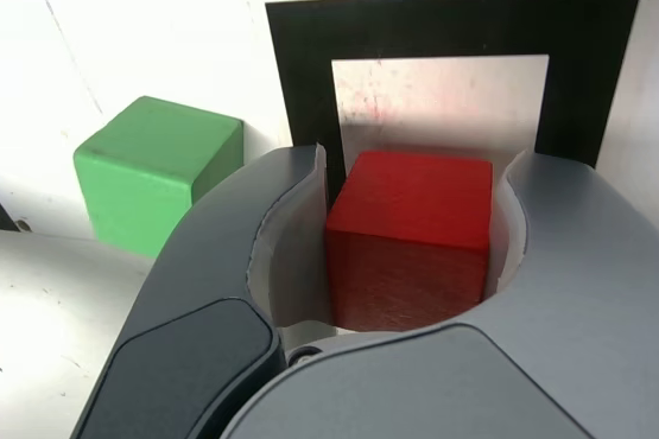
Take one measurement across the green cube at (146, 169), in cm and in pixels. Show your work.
Actual size ≈ 5.5 cm
Edges: (93, 226), (203, 110)
Size in the image = √((203 − 93)² + (226 − 110)²) = 160 px
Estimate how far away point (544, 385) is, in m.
0.055
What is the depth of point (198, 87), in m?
0.162
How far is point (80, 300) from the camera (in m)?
0.281
